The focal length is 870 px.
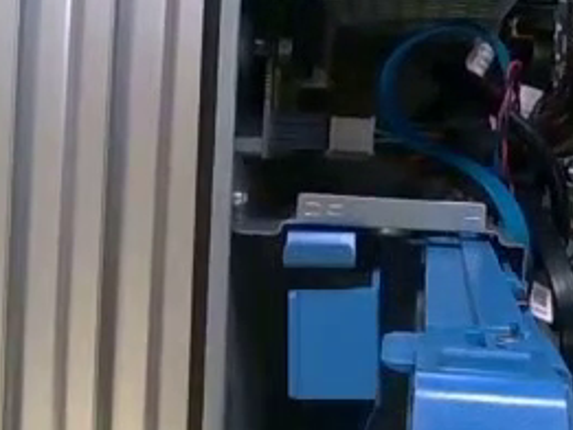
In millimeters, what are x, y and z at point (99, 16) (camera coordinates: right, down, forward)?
(-77, -83, 369)

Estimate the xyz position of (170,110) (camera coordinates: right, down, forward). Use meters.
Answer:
(-0.047, -0.044, 0.368)

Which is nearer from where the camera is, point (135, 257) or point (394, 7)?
point (394, 7)

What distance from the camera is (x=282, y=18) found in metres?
0.219

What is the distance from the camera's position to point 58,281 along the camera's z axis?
379mm

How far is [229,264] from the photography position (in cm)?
19.8

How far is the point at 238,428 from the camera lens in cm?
23.1

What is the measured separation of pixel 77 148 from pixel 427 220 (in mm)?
212

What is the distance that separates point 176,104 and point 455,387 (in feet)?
0.899

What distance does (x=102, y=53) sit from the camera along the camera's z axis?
0.369 meters

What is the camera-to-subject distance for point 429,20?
0.244 m

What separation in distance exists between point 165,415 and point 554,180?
0.202 m

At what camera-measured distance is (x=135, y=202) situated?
0.372 metres

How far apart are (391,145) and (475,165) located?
1.06 inches

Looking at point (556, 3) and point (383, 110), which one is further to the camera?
point (556, 3)

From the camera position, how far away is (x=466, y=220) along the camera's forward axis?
20.0 centimetres

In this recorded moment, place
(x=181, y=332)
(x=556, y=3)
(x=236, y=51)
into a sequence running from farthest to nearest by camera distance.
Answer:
(x=181, y=332)
(x=556, y=3)
(x=236, y=51)
